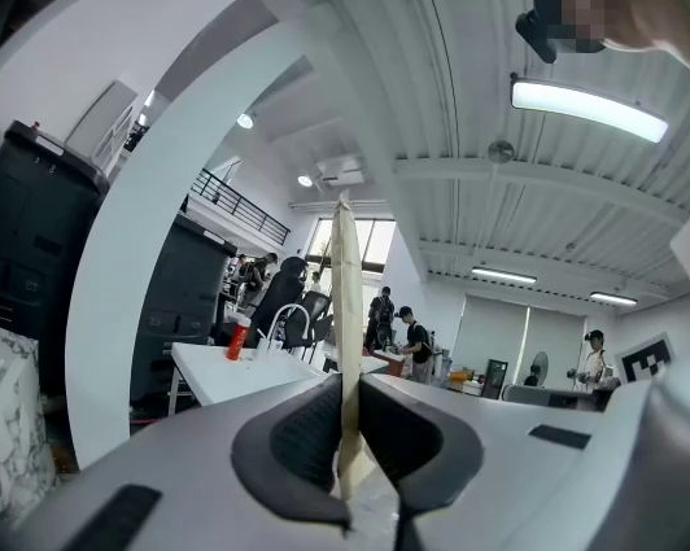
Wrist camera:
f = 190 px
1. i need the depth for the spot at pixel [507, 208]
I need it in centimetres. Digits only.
187.8
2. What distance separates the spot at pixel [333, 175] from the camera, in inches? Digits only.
210.4
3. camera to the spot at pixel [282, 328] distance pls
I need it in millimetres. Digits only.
1655
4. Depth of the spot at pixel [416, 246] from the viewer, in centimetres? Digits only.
338.2
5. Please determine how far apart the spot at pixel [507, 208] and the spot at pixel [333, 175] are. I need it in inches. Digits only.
181.8
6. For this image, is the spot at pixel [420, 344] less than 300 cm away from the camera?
Yes.
